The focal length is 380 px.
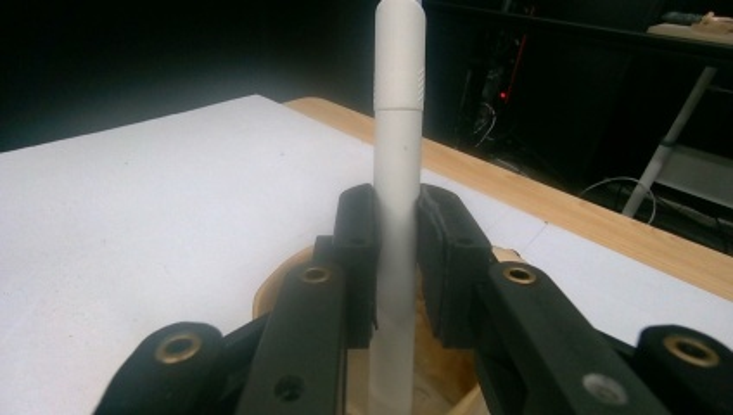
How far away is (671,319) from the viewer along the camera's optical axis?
222 millimetres

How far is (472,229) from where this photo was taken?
0.08 m

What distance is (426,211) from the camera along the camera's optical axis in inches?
3.37

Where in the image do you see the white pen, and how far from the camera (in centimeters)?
(398,173), 9.0 centimeters

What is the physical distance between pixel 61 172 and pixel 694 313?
474 millimetres

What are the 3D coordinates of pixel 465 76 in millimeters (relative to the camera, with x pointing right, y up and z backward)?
(426, 554, -1597)

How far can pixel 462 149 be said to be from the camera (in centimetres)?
175.3

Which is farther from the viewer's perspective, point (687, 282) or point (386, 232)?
point (687, 282)

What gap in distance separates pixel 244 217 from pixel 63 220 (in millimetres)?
124

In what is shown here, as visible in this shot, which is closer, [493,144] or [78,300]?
[78,300]

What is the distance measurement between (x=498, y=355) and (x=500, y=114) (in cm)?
189.9

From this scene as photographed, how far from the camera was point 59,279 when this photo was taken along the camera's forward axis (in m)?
0.22

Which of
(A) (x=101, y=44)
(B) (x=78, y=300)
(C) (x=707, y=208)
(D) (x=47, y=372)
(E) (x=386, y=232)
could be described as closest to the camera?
(E) (x=386, y=232)

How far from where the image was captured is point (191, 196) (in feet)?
0.97

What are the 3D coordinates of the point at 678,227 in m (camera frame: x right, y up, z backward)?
(1.205, -0.078, -1.437)

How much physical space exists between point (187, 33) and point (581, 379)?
844 mm

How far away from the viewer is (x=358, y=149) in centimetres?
38.4

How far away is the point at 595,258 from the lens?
26.4 cm
